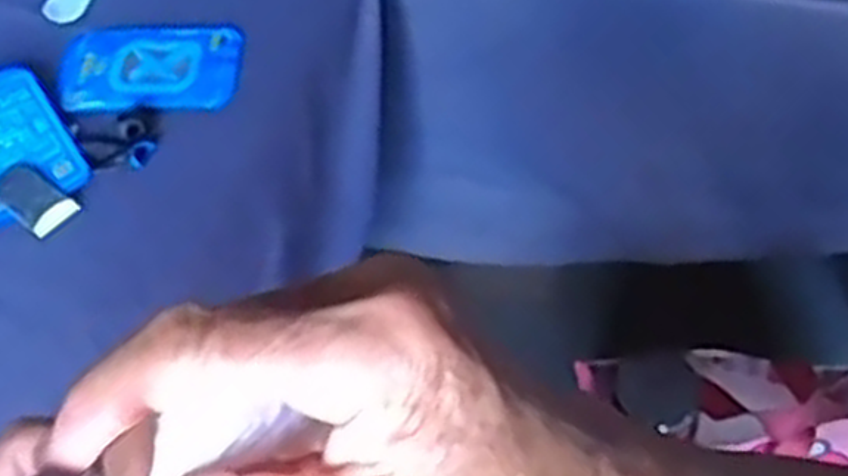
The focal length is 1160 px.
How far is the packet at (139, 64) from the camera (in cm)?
63.2
